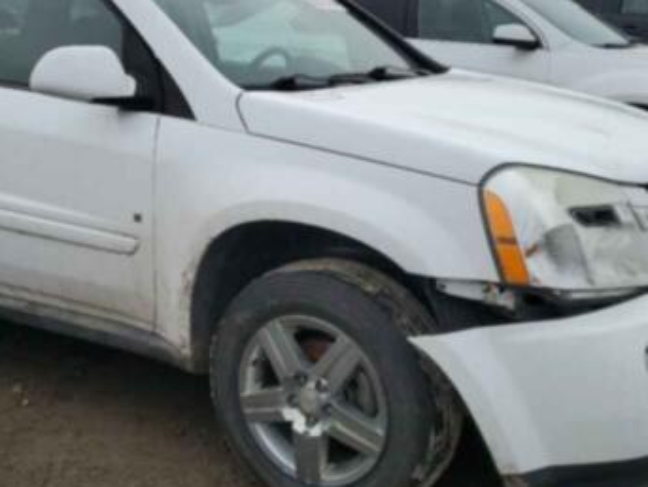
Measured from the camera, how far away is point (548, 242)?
2958mm

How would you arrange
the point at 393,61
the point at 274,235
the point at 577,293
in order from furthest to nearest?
1. the point at 393,61
2. the point at 274,235
3. the point at 577,293

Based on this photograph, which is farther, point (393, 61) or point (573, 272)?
point (393, 61)

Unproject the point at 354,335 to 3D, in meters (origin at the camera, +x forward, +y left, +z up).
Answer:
(3.15, -0.08, -0.26)

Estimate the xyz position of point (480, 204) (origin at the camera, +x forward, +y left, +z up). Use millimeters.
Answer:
(2985, -419, 105)

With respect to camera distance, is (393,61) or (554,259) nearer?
(554,259)

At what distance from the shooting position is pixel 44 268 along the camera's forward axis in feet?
12.7

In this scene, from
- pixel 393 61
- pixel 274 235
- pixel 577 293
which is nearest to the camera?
pixel 577 293

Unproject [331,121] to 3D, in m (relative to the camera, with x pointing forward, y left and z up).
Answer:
(3.27, -0.02, 0.36)

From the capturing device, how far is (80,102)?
3709mm

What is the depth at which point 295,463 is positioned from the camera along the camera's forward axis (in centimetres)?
337

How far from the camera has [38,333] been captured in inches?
198

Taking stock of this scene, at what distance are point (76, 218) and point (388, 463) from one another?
4.50 ft

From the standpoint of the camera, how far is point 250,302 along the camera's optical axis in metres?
3.35

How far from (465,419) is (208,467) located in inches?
35.3

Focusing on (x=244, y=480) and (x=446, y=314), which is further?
(x=244, y=480)

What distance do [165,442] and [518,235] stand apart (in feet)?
5.37

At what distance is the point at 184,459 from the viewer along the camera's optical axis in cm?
379

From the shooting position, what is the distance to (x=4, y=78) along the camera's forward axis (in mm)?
3955

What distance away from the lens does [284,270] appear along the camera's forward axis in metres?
3.32

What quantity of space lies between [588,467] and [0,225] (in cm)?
220

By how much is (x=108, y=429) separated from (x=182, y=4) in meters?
1.57

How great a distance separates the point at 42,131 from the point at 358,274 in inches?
51.5
